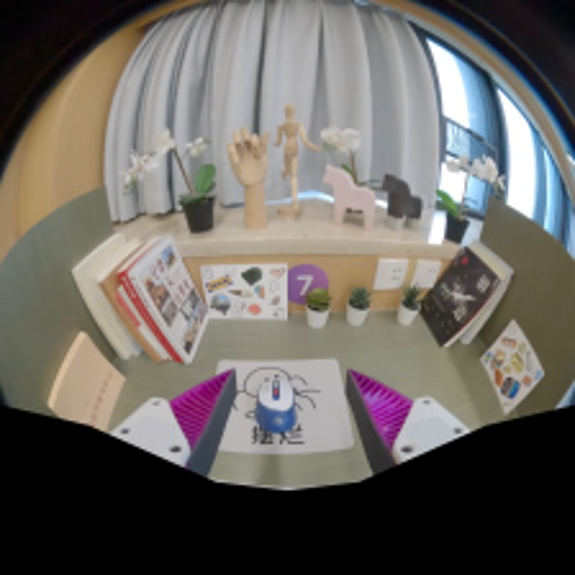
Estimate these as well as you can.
**Could you work out the distance between the spot at pixel x=152, y=345 and the spot at pixel x=222, y=345? Report lengths in mm. Return JSON.**
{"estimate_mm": 165}

**Could you work out the distance between the spot at pixel x=445, y=304 and the spot at pixel x=111, y=206? Report lengths in mm. Return JSON.**
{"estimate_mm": 1214}

**Could you work out the distance between the spot at pixel x=232, y=427 and the spot at pixel x=355, y=193? Report lengths in mm. Return JSON.**
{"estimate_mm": 572}

**The spot at pixel x=111, y=206 nearer to the lens than the spot at pixel x=222, y=345? Return JSON.**
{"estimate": false}

**Is the distance from the camera to the spot at pixel x=232, y=427 smaller than the distance from the camera to the spot at pixel x=119, y=337? Return JSON.**
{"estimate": true}

**I'd like the distance from the camera to the spot at pixel x=152, y=345. Report lengths in mm. Return JSON.**
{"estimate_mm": 413}

